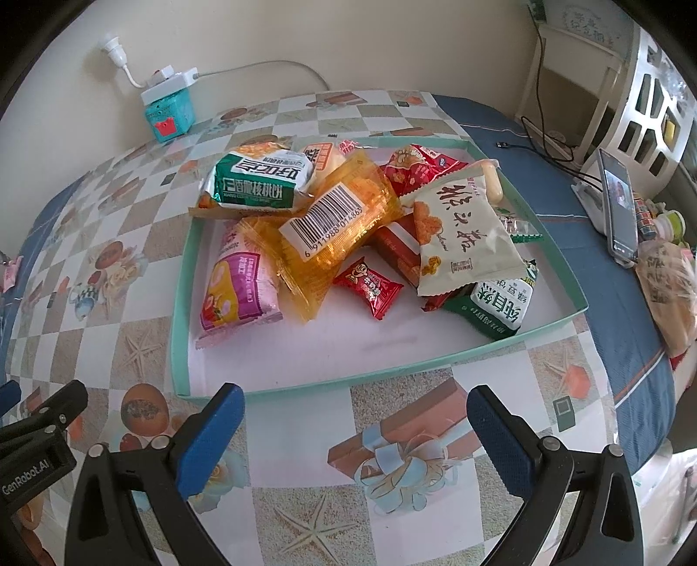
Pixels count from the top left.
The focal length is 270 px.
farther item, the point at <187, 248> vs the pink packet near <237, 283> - the point at <187, 248>
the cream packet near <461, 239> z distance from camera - 14.4 cm
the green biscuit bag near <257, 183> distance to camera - 14.2 cm
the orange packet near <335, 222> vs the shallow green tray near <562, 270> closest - the orange packet
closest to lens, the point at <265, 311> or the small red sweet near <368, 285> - the point at <265, 311>
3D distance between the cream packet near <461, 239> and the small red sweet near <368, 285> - 6.6 cm
